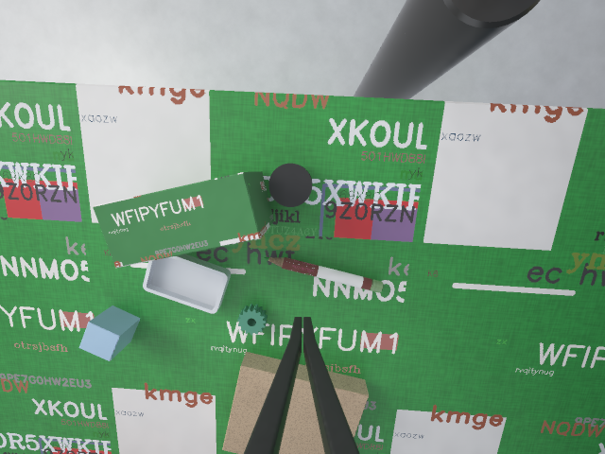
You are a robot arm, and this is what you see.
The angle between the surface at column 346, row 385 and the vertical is 1 deg.
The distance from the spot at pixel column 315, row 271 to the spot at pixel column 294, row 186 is 89 millimetres.
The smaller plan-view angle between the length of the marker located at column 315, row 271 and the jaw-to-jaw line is 14 deg.
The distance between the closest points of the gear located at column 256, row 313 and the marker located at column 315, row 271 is 52 millimetres.
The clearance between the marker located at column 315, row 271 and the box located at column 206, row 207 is 34 millimetres.
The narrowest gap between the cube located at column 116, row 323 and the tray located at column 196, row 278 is 42 millimetres.
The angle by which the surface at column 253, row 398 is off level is 0 deg.
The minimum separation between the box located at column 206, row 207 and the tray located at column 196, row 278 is 4 millimetres.
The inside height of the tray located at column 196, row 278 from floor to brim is 8 millimetres.
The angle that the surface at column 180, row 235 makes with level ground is 0 deg.
